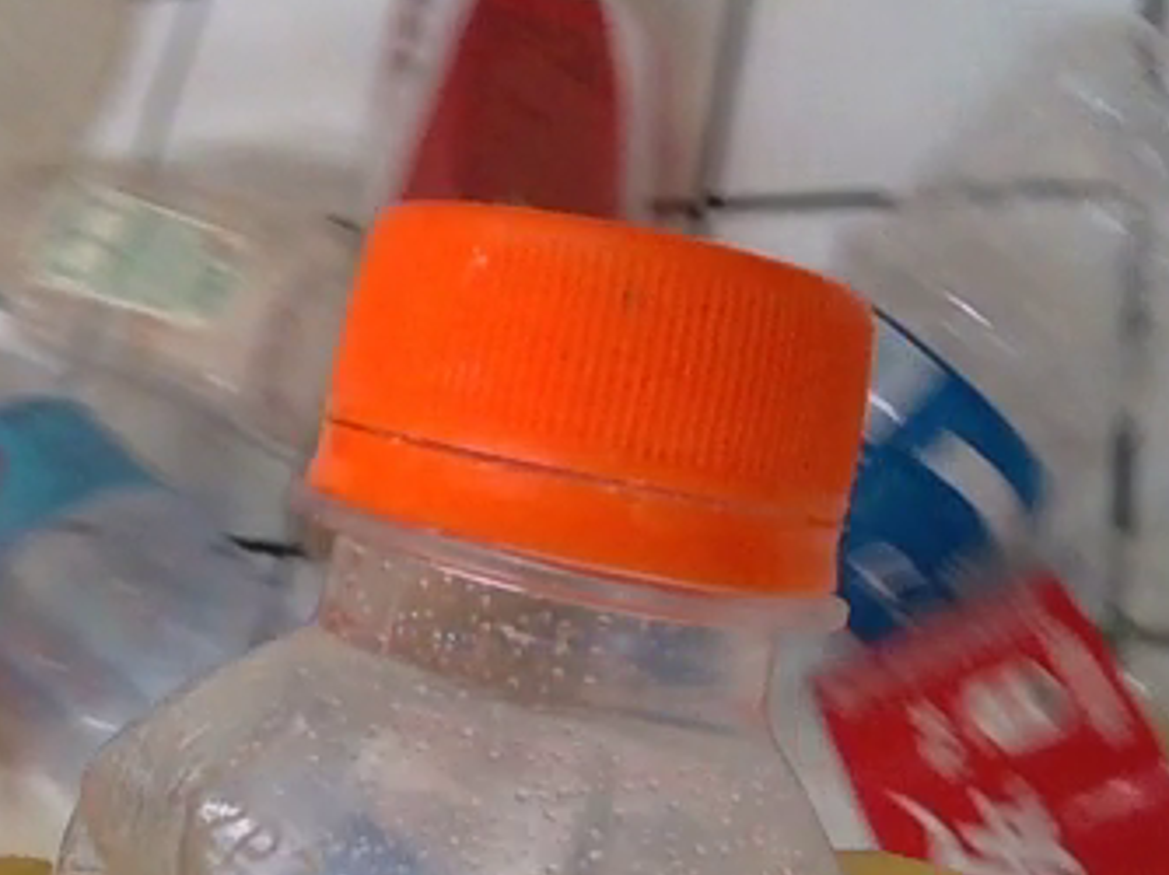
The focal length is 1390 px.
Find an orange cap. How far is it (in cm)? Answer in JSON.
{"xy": [617, 400], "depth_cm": 6.7}
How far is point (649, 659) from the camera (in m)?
0.070
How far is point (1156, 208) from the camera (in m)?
0.296
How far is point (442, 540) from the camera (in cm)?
6.9
